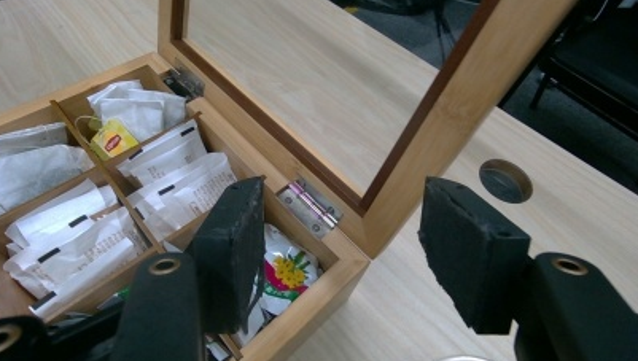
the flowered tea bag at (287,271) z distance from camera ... 19.4cm
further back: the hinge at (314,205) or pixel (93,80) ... Pixel (93,80)
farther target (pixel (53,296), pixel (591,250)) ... Pixel (591,250)
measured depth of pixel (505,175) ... 33.7cm
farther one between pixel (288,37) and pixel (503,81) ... Pixel (288,37)
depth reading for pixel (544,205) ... 31.1cm
